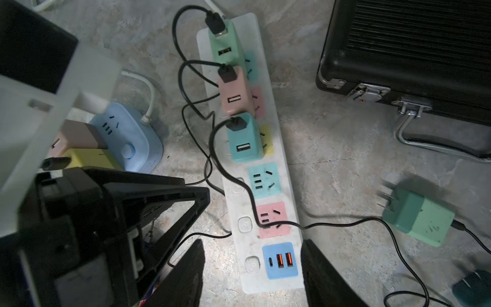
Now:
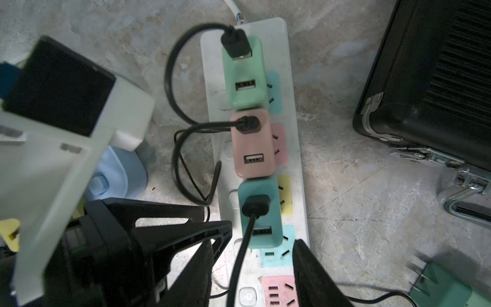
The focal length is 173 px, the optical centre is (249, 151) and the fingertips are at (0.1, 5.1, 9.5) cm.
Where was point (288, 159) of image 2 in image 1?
[266, 112]
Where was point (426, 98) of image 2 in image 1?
[349, 44]
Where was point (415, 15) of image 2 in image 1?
out of view
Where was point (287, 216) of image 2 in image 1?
[269, 156]
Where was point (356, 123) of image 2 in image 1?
[316, 81]
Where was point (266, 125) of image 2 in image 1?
[240, 74]
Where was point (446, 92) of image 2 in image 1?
[363, 38]
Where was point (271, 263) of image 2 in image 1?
[261, 194]
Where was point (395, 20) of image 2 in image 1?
[335, 2]
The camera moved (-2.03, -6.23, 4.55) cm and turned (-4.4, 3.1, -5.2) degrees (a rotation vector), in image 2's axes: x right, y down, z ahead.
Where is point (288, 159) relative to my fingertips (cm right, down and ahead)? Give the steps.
In image 1: (266, 112)
Lens distortion: small
Corrected for the turn = (266, 112) rotated by (4.4, -3.1, 5.2) degrees = (261, 99)
Disparity in y = 99 - 159 = -60 px
Pixels from centre = 99 - 151 = -52 px
Depth = (focal length * move down - pixels from centre * move ahead) / disparity = (173 * (-6.23) - (-52) * 4.55) / (-60) = (-1077.79 - (-236.6)) / (-60) = -841.19 / (-60) = 14.0 cm
Right of the camera = (x - centre x) * depth / focal length = (288 - 249) * 14.0 / 173 = 3.2 cm
Down from the camera = (y - centre y) * depth / focal length = (159 - 151) * 14.0 / 173 = 0.6 cm
Offset = (right, down, depth) - fingertips = (3.2, 0.6, 14.0) - (0.1, 5.1, 9.5) = (3.1, -4.5, 4.5) cm
Is that point where the fingertips would close? no
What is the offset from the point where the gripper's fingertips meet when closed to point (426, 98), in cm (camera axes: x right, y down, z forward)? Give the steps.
In image 1: (349, 44)
Lens distortion: small
Corrected for the turn = (349, 44) rotated by (4.4, -3.1, 5.2) degrees = (351, 38)
Disparity in x = 351 - 426 = -75 px
Pixels from centre = 351 - 249 = 102 px
Depth = (focal length * move right - pixels from centre * move ahead) / disparity = (173 * (-2.03) - 102 * 4.55) / (-75) = (-351.19 - 464.1) / (-75) = -815.29 / (-75) = 10.9 cm
Right of the camera = (x - centre x) * depth / focal length = (426 - 249) * 10.9 / 173 = 11.2 cm
Down from the camera = (y - centre y) * depth / focal length = (98 - 151) * 10.9 / 173 = -3.3 cm
Offset = (right, down, depth) - fingertips = (11.2, -3.3, 10.9) - (0.1, 5.1, 9.5) = (11.1, -8.4, 1.4) cm
Is that point where the fingertips would close? no
